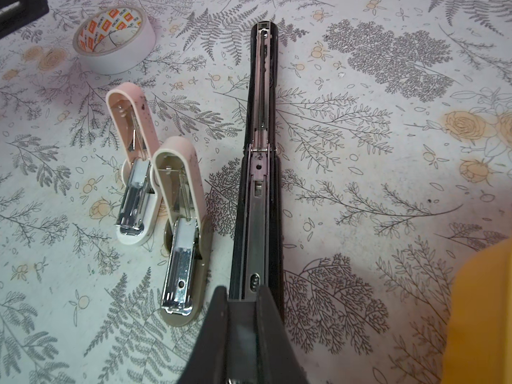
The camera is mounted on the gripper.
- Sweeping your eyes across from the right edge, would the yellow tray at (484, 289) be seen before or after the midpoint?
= before
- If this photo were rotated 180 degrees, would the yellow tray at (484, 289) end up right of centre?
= no
